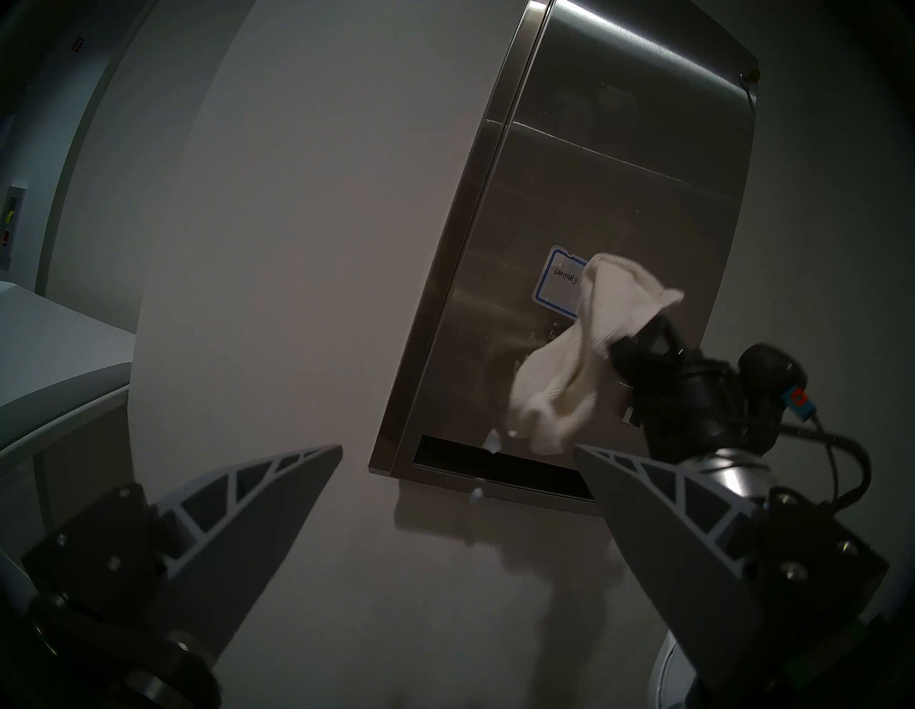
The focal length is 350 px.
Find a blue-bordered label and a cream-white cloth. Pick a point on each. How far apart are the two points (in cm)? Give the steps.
Blue-bordered label: pixel (557, 289), depth ≈ 33.4 cm
Cream-white cloth: pixel (554, 387), depth ≈ 29.8 cm
Difference in the image plane ≈ 9.4 cm
Depth difference = 33.4 − 29.8 = 3.6 cm
Distance = √(difference in the image plane² + depth difference²) = √(9.4² + 3.6²) = 10.1 cm
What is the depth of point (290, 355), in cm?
38.5
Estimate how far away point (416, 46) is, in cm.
34.3
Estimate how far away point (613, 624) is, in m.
0.520
